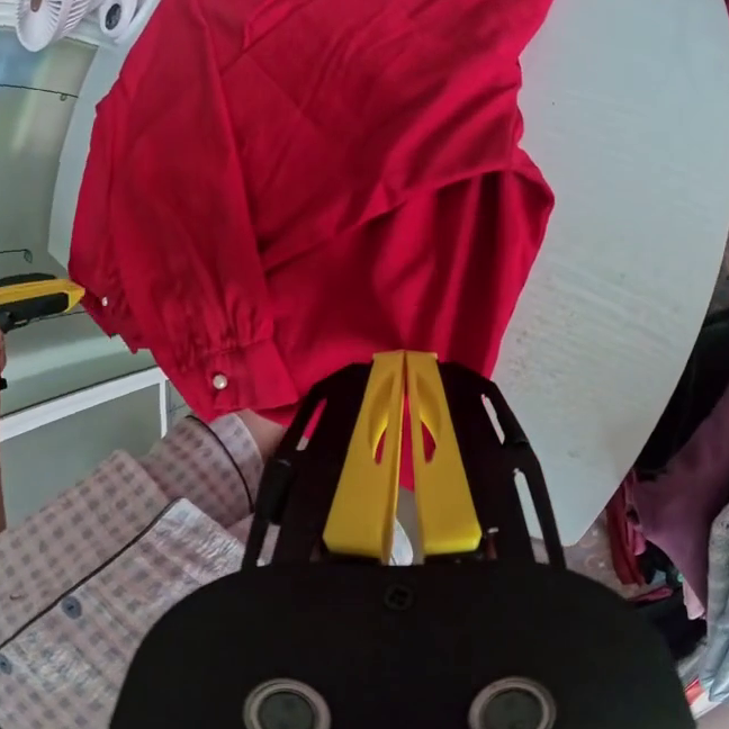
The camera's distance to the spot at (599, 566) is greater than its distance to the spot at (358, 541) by 34.7 centimeters.
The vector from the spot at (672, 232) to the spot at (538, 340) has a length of 11.2 centimeters.
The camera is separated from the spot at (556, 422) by 17.9 centimeters.
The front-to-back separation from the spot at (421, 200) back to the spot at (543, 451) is 2.5 centimeters.
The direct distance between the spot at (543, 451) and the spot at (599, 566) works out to 48.5 centimeters.
